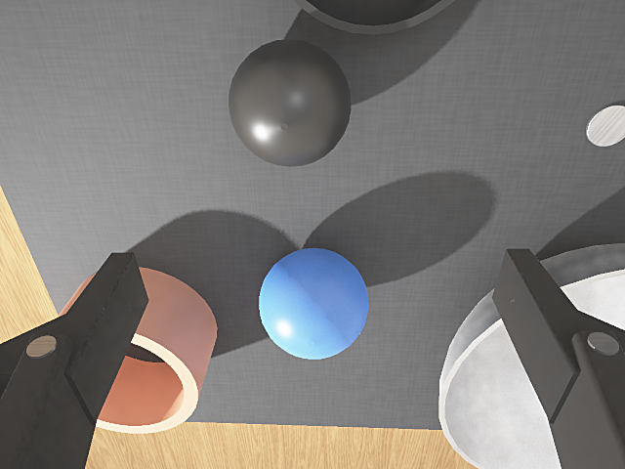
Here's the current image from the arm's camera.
Quick sanity check: the coin located at (x=606, y=125) more than 0.38 m out from the camera? True or false? -> false
Quick sanity check: the ball located at (x=289, y=103) more than 0.078 m out from the camera? True or false? -> true
Quick sanity check: the bowl located at (x=496, y=378) more than 0.2 m out from the camera? True or false? -> true
